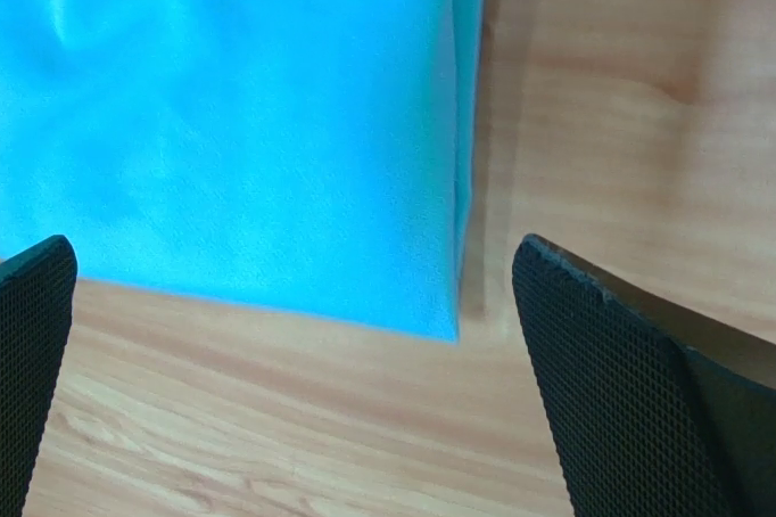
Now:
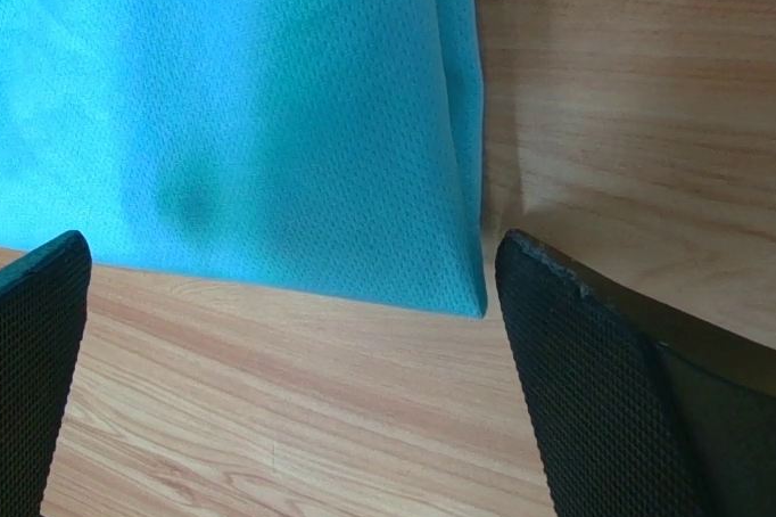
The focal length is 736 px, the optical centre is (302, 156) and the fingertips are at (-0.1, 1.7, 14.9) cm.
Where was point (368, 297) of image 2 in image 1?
[393, 326]
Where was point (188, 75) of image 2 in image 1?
[286, 165]
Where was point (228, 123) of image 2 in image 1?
[307, 198]
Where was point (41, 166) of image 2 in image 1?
[140, 217]
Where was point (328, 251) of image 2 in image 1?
[367, 290]
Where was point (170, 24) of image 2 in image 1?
[278, 130]
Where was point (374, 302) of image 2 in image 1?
[397, 331]
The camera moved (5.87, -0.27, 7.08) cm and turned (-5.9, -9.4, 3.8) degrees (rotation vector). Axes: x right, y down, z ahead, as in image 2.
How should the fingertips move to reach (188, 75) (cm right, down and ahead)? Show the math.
Same point in image 1: (286, 165)
Lens distortion: small
Corrected for the turn = (286, 165) rotated by (5.9, 9.4, -3.8) degrees = (406, 86)
Shift in x = 406 - 188 = 218 px
Pixels from centre = 406 - 302 = 104 px
Depth = (focal length * move right - pixels from centre * move ahead) / shift = (736 * 5.87 - 104 * 7.08) / 218 = (4320.32 - 736.32) / 218 = 3584 / 218 = 16.4 cm
Right of the camera = (x - centre x) * depth / focal length = (188 - 302) * 16.4 / 736 = -2.5 cm
Down from the camera = (y - centre y) * depth / focal length = (75 - 156) * 16.4 / 736 = -1.8 cm
From the fingertips = (right, down, depth) - fingertips = (-2.5, -1.8, 16.4) - (-0.1, 1.7, 14.9) = (-2.4, -3.5, 1.5) cm
Would the fingertips close on that exact spot? no
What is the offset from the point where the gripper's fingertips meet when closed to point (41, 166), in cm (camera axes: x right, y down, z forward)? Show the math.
Same point in image 1: (140, 217)
Lens distortion: small
Corrected for the turn = (140, 217) rotated by (5.9, 9.4, -3.8) degrees = (265, 147)
Shift in x = 265 - 41 = 224 px
Pixels from centre = 265 - 302 = -37 px
Depth = (focal length * move right - pixels from centre * move ahead) / shift = (736 * 5.87 - (-37) * 7.08) / 224 = (4320.32 - (-261.96)) / 224 = 4582.28 / 224 = 20.5 cm
Right of the camera = (x - centre x) * depth / focal length = (41 - 302) * 20.5 / 736 = -7.3 cm
Down from the camera = (y - centre y) * depth / focal length = (166 - 156) * 20.5 / 736 = 0.3 cm
From the fingertips = (right, down, depth) - fingertips = (-7.3, 0.3, 20.5) - (-0.1, 1.7, 14.9) = (-7.2, -1.4, 5.6) cm
Would the fingertips close on that exact spot? no
